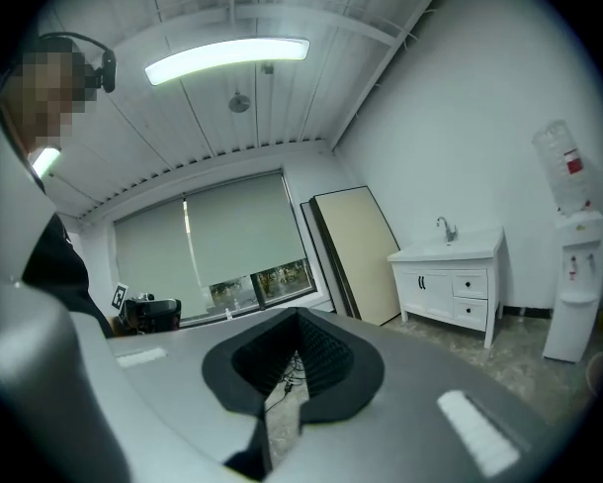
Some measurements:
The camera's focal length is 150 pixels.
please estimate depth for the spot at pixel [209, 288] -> 213.0 centimeters
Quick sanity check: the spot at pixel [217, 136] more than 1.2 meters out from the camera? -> yes
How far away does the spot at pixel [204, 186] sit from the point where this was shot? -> 220.2 centimeters
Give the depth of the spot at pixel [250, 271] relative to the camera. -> 226.9 centimeters
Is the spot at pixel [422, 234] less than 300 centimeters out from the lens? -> yes
